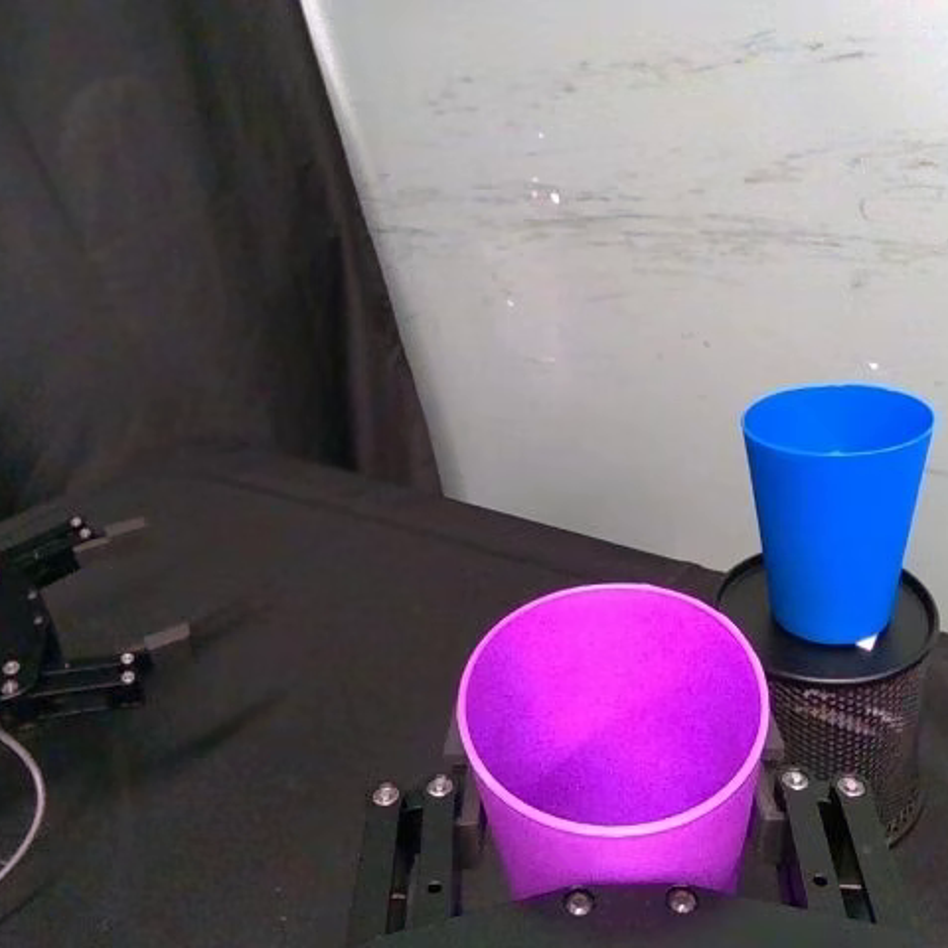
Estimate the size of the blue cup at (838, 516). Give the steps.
True size: about 9.5 cm
Edge pixels: (838, 386), (838, 644)
Size in the image = 644 - 386 = 258 px
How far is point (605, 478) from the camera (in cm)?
90.1
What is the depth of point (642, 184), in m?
0.701
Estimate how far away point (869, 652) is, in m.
0.276
